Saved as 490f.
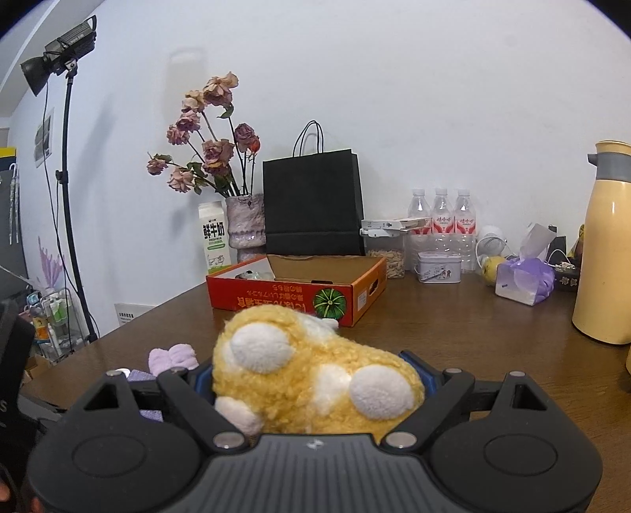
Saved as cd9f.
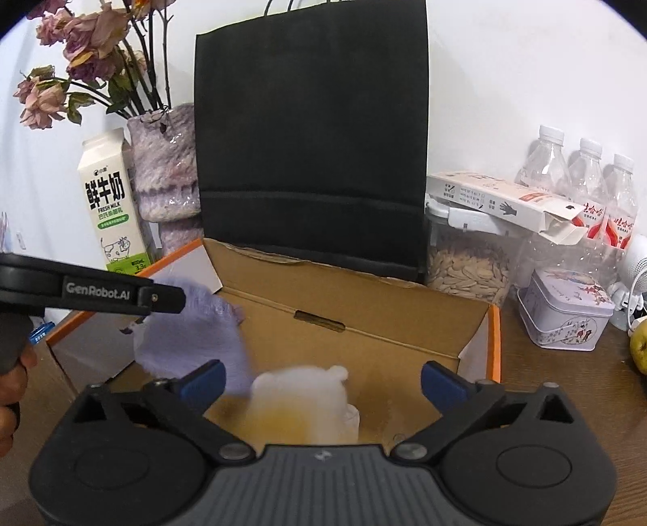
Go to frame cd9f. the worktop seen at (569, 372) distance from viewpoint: 23 cm
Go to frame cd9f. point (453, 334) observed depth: 25 cm
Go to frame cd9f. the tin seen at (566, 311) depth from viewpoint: 23 cm
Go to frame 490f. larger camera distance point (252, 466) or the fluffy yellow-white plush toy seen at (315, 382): The fluffy yellow-white plush toy seen at (315, 382)
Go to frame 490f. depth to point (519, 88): 54 cm
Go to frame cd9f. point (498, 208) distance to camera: 22 cm
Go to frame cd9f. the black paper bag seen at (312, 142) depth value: 25 cm
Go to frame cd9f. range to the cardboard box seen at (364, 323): 29 cm
